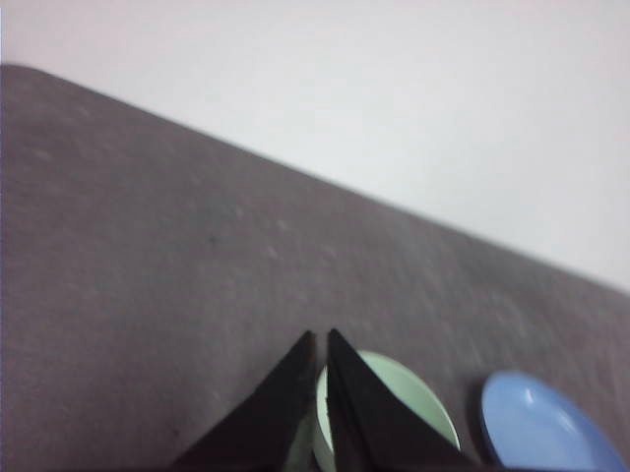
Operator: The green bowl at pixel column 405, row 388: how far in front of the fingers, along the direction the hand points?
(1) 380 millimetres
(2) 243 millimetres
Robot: (2) 243 millimetres
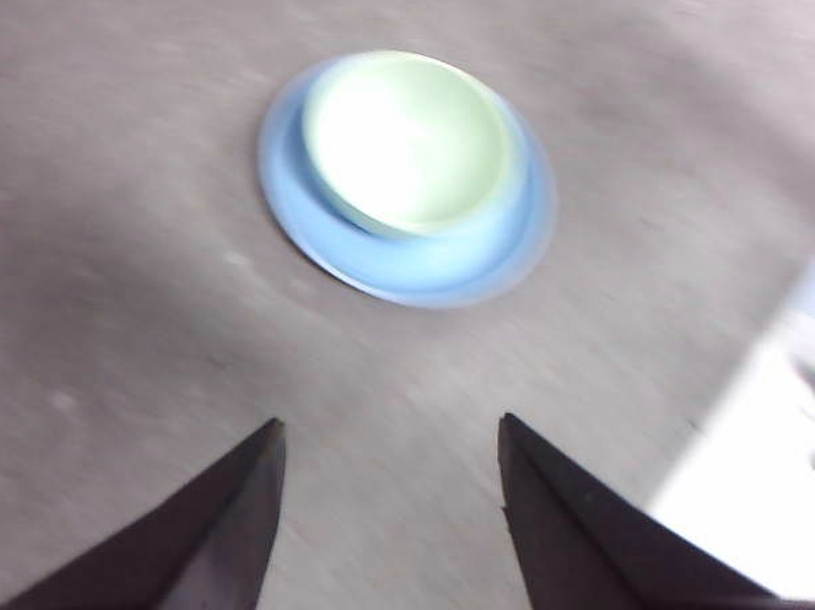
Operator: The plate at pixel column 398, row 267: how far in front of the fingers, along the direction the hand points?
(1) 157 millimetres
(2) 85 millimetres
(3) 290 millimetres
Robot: (3) 290 millimetres
